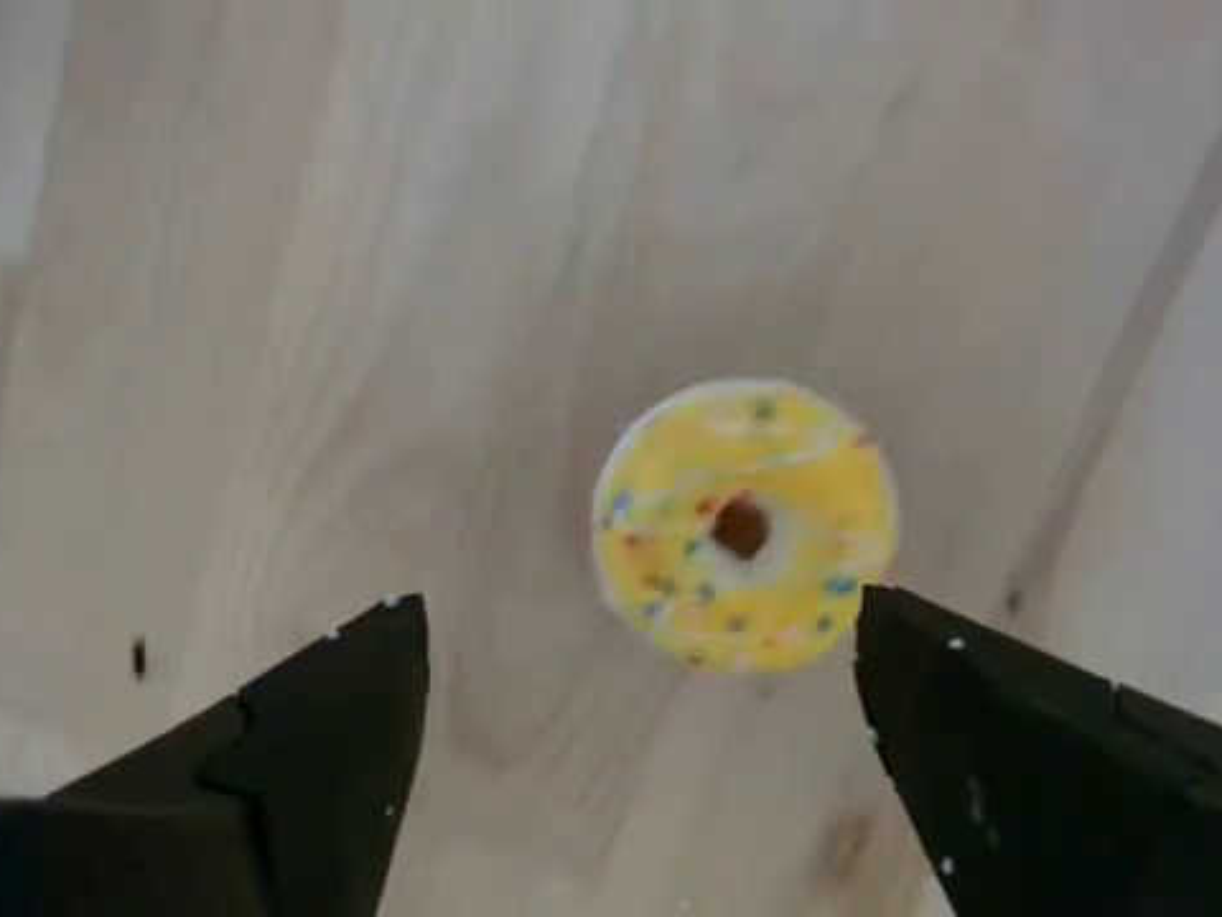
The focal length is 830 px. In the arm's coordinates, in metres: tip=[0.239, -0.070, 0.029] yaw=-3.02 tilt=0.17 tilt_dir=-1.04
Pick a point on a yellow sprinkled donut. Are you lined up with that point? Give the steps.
Yellow sprinkled donut: pixel (747, 495)
Where the gripper would land: (632, 552)
Error right in the picture ≈ 0.018 m
Error up in the picture ≈ 0.010 m
Picture right, in the arm's axes = (cos(yaw), sin(yaw)) = (cos(-3.02), sin(-3.02)) = (-0.993, -0.121)
Picture up, in the arm's axes = (-sin(yaw), cos(yaw)) = (0.121, -0.993)
Move = error right * picture right + error up * picture up = 0.018 * (-0.993, -0.121) + 0.010 * (0.121, -0.993) = (-0.017, -0.012) m
New position = tip + move = (0.239, -0.070) + (-0.017, -0.012) = (0.222, -0.082) m
Distance to move = sqrt((-0.017)^2 + (-0.012)^2) = 0.021 m
Lined up (within 0.02 m)? 0.021 >= 0.02, so no
